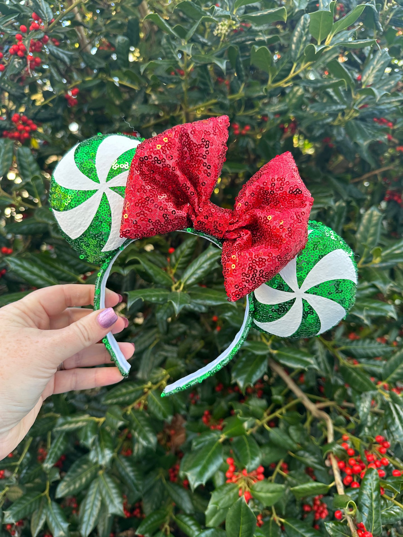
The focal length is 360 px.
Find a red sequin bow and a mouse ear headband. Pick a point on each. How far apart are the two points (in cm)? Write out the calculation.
Red sequin bow: at (188, 204), depth ≈ 27.8 cm
Mouse ear headband: at (245, 234), depth ≈ 26.9 cm
Difference across the image ≈ 5.0 cm
Depth difference = 27.8 - 26.9 = 0.9 cm
Total distance = sqrt(difference across the image^2 + depth difference^2) = sqrt(5.0^2 + 0.9^2) = 5.1 cm
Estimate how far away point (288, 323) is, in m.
0.309
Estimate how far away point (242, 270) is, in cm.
25.1
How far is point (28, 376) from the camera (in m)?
0.326
